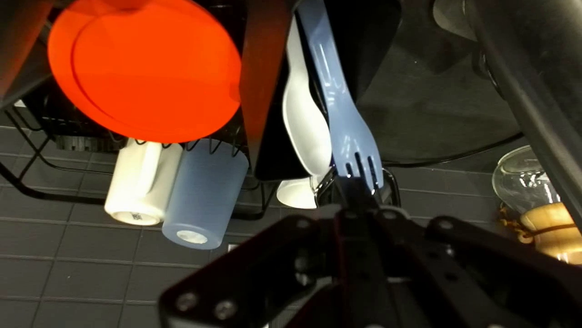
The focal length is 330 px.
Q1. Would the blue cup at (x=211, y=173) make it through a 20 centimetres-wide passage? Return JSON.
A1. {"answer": true}

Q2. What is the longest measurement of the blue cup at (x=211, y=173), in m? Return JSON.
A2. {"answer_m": 0.132}

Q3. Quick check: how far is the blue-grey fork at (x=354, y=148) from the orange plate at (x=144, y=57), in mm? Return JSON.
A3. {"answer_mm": 202}

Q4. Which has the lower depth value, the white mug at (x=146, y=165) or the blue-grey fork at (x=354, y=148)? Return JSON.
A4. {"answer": "blue-grey fork"}

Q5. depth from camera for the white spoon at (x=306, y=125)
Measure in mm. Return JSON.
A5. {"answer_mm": 198}

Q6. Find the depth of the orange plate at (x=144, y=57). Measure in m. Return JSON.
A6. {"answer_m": 0.283}

